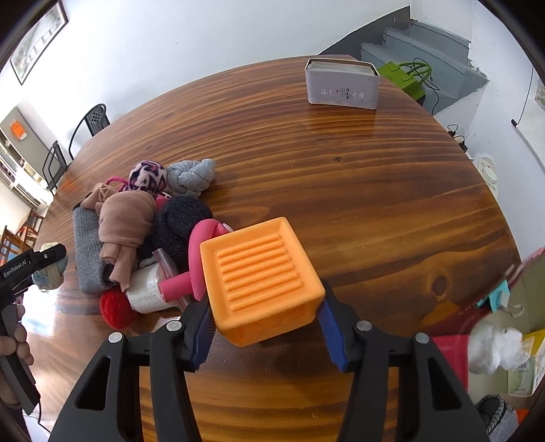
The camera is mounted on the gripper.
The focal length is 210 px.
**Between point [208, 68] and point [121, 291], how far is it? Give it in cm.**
around 182.1 cm

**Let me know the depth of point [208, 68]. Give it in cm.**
around 126.3 cm

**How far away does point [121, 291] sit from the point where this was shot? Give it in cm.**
around 14.2 cm

